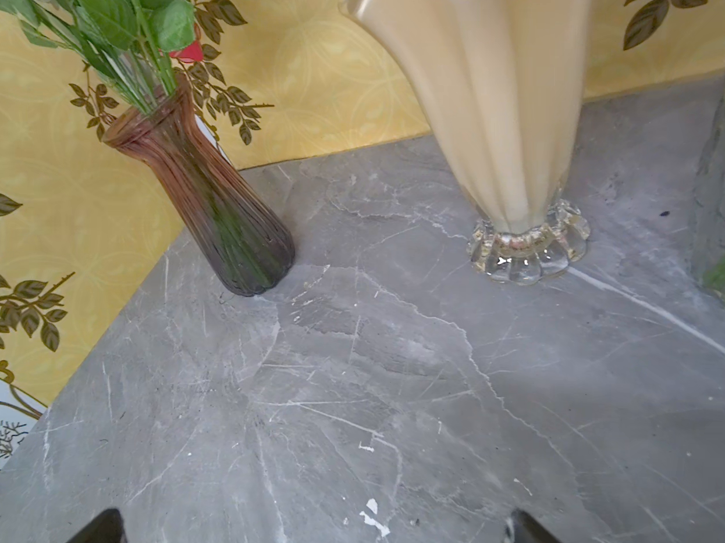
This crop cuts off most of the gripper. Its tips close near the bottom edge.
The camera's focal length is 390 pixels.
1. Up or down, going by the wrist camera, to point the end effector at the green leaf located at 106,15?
up
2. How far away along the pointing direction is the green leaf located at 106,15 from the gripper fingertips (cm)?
29.1 centimeters
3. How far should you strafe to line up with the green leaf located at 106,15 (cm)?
left: 15.4 centimeters
